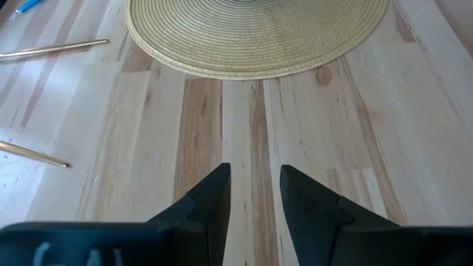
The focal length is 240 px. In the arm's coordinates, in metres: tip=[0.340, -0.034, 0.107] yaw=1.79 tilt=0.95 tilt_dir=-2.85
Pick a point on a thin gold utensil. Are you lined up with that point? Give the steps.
Thin gold utensil: pixel (28, 152)
Spot straight below the gripper: (263, 229)
Error right in the picture ~ -0.241 m
Error up in the picture ~ 0.079 m
Picture right, in the arm's axes = (cos(yaw), sin(yaw)) = (cos(1.79), sin(1.79)) = (-0.217, 0.976)
Picture up, in the arm's axes = (-sin(yaw), cos(yaw)) = (-0.976, -0.217)
Move = error right * picture right + error up * picture up = -0.241 * (-0.217, 0.976) + 0.079 * (-0.976, -0.217) = (-0.025, -0.252) m
Target = tip + move = (0.340, -0.034) + (-0.025, -0.252) = (0.315, -0.286) m
Length of the move = sqrt((-0.025)**2 + (-0.252)**2) = 0.253 m
Lined up (within 0.02 m)? 0.253 >= 0.02, so no
